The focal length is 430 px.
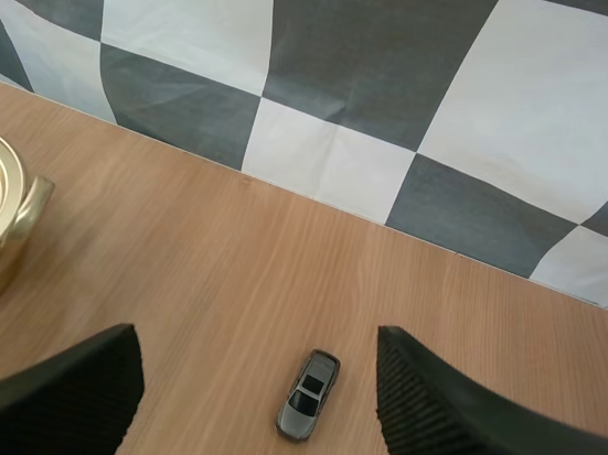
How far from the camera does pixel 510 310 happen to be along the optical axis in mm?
401

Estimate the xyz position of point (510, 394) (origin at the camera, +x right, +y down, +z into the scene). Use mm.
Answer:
(170, 138, 348)

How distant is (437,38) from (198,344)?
0.953 ft

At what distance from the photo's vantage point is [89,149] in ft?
1.368

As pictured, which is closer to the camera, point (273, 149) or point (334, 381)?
point (334, 381)

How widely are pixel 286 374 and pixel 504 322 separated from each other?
0.212 meters

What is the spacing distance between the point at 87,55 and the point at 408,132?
0.315 meters

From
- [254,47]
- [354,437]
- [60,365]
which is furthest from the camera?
[254,47]

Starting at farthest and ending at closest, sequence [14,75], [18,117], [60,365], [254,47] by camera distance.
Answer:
[14,75], [18,117], [254,47], [60,365]

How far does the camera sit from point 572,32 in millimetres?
280

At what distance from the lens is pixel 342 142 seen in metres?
0.407

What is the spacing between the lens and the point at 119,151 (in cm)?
42.3

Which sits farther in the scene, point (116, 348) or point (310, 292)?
point (310, 292)

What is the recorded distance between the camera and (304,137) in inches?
16.21

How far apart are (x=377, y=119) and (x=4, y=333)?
0.337 meters

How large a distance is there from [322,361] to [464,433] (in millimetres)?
256

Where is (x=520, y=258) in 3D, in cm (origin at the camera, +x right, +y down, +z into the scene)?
(21.5, 3.1, 42.1)

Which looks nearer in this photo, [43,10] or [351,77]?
[351,77]

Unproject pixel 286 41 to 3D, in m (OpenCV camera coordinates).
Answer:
(-0.015, -0.158, 0.360)

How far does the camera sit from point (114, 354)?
0.330 ft

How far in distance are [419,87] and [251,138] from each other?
0.167 meters

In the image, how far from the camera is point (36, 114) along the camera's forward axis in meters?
0.431

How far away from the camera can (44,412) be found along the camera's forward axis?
0.076 meters
